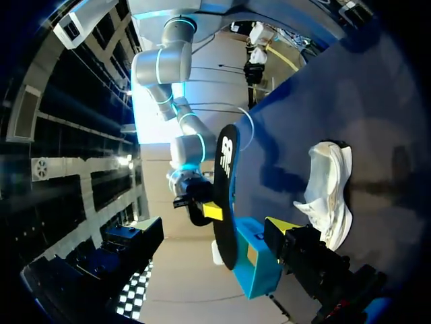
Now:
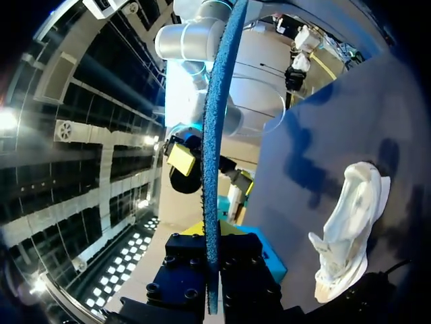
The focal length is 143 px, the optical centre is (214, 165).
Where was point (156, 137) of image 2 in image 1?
[129, 156]
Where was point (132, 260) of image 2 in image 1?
[139, 283]
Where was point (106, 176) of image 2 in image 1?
[90, 206]
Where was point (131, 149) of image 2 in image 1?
[108, 173]
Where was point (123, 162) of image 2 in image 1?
[103, 188]
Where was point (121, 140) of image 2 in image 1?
[96, 166]
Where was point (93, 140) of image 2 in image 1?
[70, 172]
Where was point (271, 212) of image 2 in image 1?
[258, 199]
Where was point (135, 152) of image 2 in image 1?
[112, 176]
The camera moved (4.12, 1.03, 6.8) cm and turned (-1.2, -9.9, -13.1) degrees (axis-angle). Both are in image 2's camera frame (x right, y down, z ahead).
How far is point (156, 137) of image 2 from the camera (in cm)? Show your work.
In image 1: (129, 156)
Lens distortion: too large to triangulate
Depth by eye ≈ 694.0 cm
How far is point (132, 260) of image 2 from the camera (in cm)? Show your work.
In image 1: (139, 283)
Lens distortion: too large to triangulate
Depth by eye ≈ 422.3 cm
